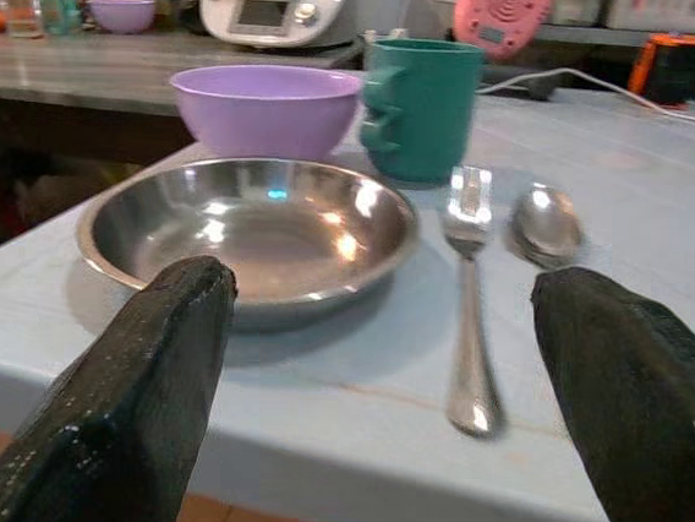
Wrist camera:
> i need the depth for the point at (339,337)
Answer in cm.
about 20.6 centimetres
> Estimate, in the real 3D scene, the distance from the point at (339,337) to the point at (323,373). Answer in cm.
about 2.2 centimetres
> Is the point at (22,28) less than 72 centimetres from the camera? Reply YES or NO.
NO
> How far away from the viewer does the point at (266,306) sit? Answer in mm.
about 183 millimetres
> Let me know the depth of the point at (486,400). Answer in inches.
about 6.9 inches
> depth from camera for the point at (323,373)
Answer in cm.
about 18.8 centimetres
